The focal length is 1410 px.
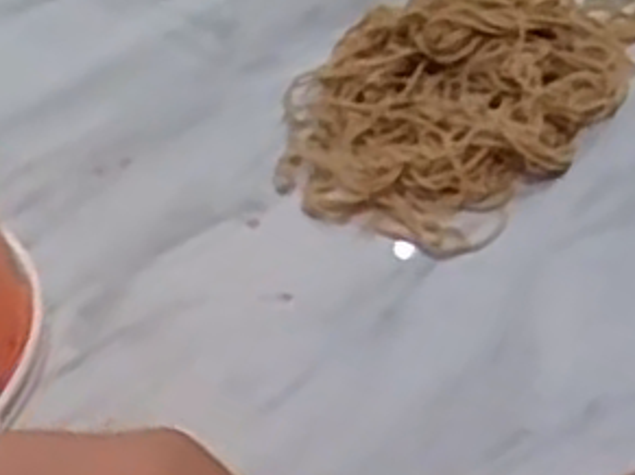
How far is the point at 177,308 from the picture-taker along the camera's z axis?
56.8 cm

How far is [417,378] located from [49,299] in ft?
0.512

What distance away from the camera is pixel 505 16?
1.973ft

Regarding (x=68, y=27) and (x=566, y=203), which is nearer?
(x=566, y=203)

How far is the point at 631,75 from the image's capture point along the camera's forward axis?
618 millimetres

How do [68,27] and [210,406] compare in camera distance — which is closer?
[210,406]

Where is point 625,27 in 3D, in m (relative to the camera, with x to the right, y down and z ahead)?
(0.143, -0.098, 0.645)

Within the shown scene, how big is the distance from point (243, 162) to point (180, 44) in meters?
0.096

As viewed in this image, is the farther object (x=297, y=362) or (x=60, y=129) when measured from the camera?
(x=60, y=129)

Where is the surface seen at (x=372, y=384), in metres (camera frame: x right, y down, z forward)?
(0.020, 0.054, 0.521)

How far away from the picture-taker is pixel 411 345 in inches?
20.91

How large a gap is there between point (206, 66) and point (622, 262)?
231 mm

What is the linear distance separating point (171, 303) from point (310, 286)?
5.7 centimetres

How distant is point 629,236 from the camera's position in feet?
1.820

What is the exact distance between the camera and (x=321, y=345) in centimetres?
53.8

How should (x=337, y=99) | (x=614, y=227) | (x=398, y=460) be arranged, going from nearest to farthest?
(x=398, y=460), (x=614, y=227), (x=337, y=99)

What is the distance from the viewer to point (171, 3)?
27.65 inches

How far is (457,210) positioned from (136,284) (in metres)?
0.134

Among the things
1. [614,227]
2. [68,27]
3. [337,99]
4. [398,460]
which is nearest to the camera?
[398,460]

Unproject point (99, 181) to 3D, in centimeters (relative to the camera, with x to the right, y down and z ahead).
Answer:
(-9.5, -2.5, 62.9)

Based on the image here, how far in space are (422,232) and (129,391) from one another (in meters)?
0.132

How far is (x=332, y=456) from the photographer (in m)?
0.510

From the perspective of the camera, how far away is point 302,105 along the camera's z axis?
2.056 ft
